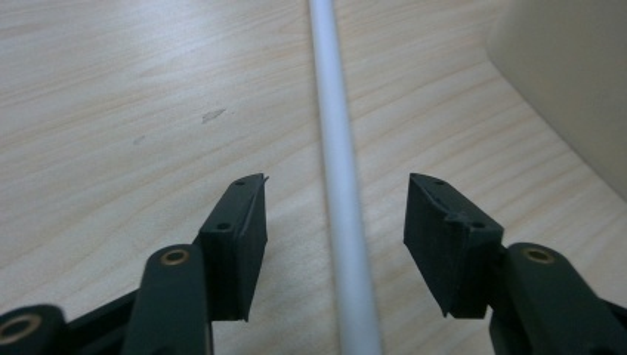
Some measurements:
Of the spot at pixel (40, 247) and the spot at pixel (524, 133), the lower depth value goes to the spot at pixel (40, 247).
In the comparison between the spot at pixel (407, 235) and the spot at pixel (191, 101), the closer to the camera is the spot at pixel (407, 235).
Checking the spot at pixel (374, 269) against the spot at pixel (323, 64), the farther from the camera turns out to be the spot at pixel (323, 64).
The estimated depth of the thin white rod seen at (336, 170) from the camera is 5.1 inches.
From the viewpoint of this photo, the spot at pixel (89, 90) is 5.7 inches away.
